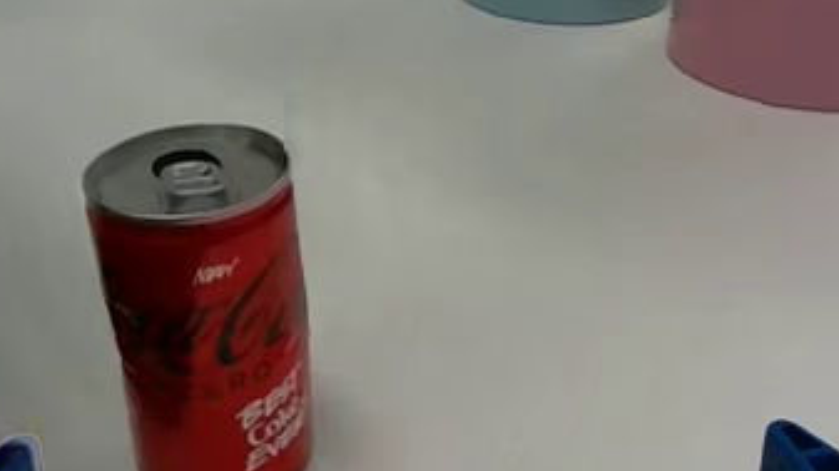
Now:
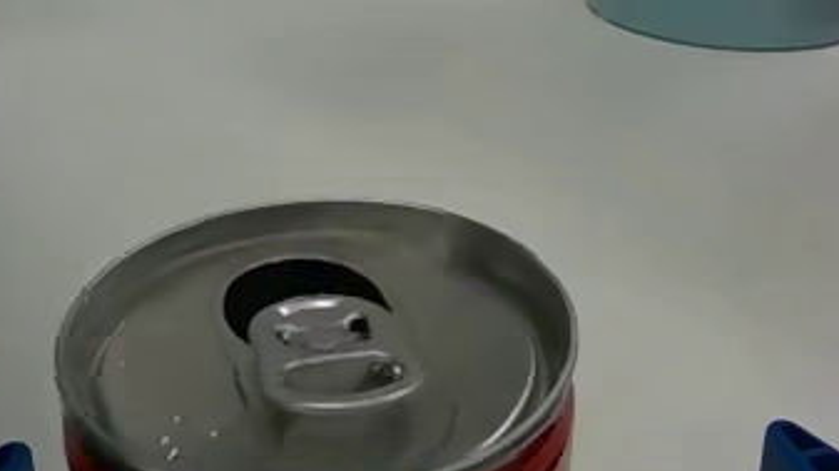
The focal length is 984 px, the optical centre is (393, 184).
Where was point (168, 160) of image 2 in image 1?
[127, 117]
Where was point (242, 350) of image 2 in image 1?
[158, 181]
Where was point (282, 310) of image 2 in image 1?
[175, 167]
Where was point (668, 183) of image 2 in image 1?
[482, 124]
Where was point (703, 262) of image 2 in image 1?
[491, 175]
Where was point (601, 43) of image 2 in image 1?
[461, 21]
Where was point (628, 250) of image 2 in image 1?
[443, 169]
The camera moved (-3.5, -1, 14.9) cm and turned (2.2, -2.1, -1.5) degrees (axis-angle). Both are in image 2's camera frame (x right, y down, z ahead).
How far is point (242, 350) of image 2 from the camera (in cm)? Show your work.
Same point in image 1: (158, 181)
Lens distortion: small
Corrected for the turn = (158, 181) rotated by (-2.2, 2.1, 1.5) degrees = (195, 213)
Parallax in y = 213 − 350 = -137 px
Pixels from centre = 213 − 184 = 29 px
Depth = (focal length × move down − pixels from centre × move ahead) / parallax = (984 × (-1) − 29 × 14.9) / (-137) = (-984 − 432.1) / (-137) = -1416.1 / (-137) = 10.3 cm
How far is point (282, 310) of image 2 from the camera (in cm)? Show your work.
Same point in image 1: (175, 167)
Lens distortion: small
Corrected for the turn = (175, 167) rotated by (-2.2, 2.1, 1.5) degrees = (213, 200)
Parallax in y = 200 − 310 = -110 px
Pixels from centre = 200 − 184 = 16 px
Depth = (focal length × move down − pixels from centre × move ahead) / parallax = (984 × (-1) − 16 × 14.9) / (-110) = (-984 − 238.4) / (-110) = -1222.4 / (-110) = 11.1 cm
